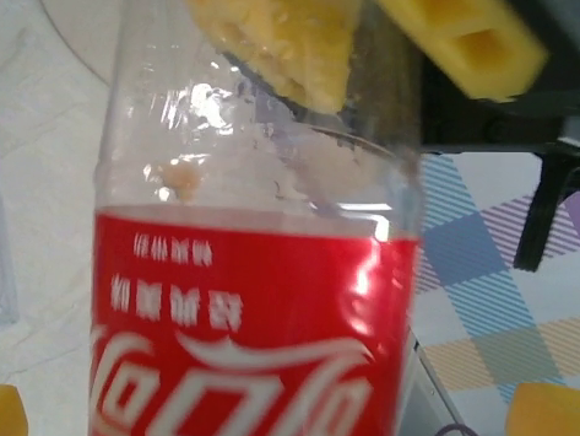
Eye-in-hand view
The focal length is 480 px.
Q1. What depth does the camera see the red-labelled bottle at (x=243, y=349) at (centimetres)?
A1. The camera is 7.3 cm from the red-labelled bottle at (x=243, y=349).

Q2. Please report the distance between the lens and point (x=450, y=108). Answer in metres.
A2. Close to 0.127 m.

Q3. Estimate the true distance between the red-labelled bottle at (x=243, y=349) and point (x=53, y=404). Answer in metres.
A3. My estimate is 0.281 m.

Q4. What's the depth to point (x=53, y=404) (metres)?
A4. About 0.294 m from the camera.

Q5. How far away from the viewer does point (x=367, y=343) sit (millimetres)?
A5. 81 mm.

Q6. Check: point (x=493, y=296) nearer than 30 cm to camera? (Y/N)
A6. N

